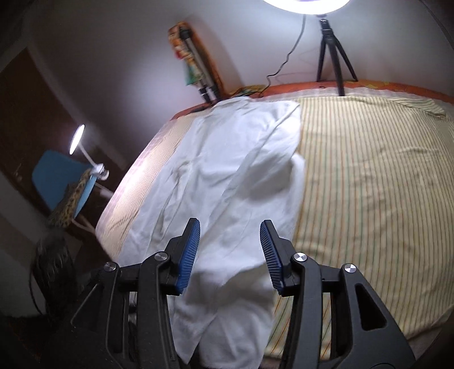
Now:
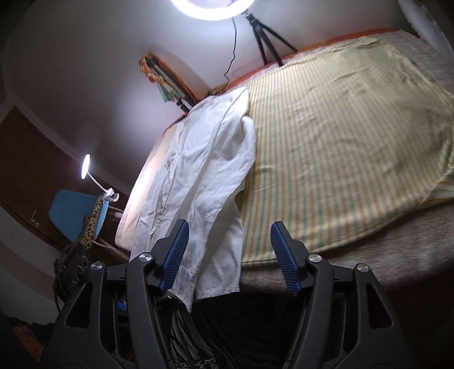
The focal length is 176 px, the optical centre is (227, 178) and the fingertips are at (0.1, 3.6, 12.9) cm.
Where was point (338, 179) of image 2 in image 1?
[387, 291]
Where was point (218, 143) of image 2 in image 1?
[249, 176]
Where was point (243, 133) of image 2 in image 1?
[289, 179]
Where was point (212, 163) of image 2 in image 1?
[235, 203]
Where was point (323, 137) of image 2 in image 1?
[388, 232]
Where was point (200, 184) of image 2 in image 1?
[214, 228]
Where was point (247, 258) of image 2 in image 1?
[272, 349]
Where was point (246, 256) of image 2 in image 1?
[271, 346]
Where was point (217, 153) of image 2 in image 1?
[244, 191]
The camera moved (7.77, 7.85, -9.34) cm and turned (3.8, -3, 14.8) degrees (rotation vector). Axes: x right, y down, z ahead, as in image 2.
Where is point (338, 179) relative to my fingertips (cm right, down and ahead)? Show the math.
Match in image 1: (387, 291)
Lens distortion: too large to triangulate
Depth by eye ≈ 17.2 cm
Right of the camera ≈ 12.7 cm
Down from the camera ≈ 0.2 cm
From the fingertips = (right, down, depth) - fingertips = (12.7, 0.2, 17.2) - (0.1, 3.6, 12.9) = (12.6, -3.4, 4.3) cm
Between the fingers? no
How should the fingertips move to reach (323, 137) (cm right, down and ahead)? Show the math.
Match in image 1: (388, 232)
Lens distortion: too large to triangulate
Depth by eye ≈ 21.5 cm
Right of the camera ≈ 13.4 cm
Down from the camera ≈ -5.8 cm
From the fingertips = (right, down, depth) - fingertips = (13.4, -5.8, 21.5) - (0.1, 3.6, 12.9) = (13.3, -9.4, 8.6) cm
Between the fingers? no
